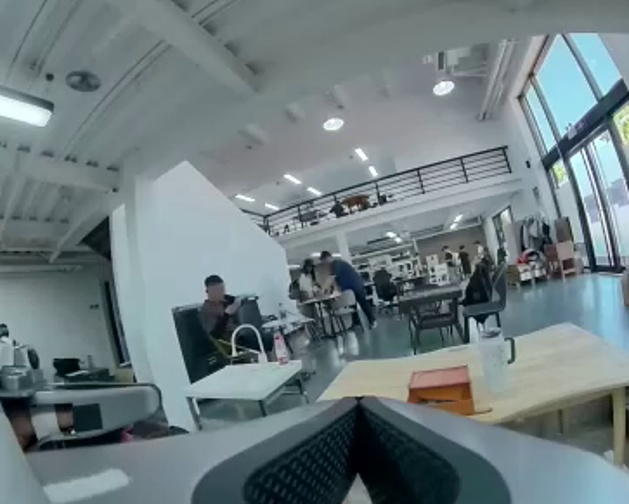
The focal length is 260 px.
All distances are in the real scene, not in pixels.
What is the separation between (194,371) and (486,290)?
10.386ft

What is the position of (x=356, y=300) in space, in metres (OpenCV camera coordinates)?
(0.691, 0.822, 4.340)

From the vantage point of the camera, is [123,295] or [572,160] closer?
[123,295]

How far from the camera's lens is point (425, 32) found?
128.9 centimetres

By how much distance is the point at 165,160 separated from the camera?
7.349 feet

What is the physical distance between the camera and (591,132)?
96.96 inches

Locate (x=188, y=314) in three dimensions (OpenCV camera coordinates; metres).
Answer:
(-1.356, 0.638, 2.689)

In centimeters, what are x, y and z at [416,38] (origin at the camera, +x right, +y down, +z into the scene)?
(57.5, -135.8, 132.4)

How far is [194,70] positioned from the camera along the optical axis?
160.7 cm

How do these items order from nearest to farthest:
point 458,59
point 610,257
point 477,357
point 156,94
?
point 477,357, point 156,94, point 610,257, point 458,59

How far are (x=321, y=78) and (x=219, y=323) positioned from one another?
7.191 feet

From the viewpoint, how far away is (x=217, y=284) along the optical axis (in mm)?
2615

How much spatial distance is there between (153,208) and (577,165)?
6.28m

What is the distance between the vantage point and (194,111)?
6.490ft

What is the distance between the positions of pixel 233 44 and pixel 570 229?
6066 millimetres

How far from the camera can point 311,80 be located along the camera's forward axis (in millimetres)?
1626

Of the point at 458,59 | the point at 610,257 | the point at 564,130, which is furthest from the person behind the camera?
the point at 458,59

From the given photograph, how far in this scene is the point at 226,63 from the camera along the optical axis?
4.820ft

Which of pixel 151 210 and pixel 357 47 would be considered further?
pixel 151 210

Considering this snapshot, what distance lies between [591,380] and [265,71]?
8.063 ft

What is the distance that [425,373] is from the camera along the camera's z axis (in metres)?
0.94

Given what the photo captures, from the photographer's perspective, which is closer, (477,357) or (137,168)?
(477,357)

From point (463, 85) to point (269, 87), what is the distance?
640.9cm
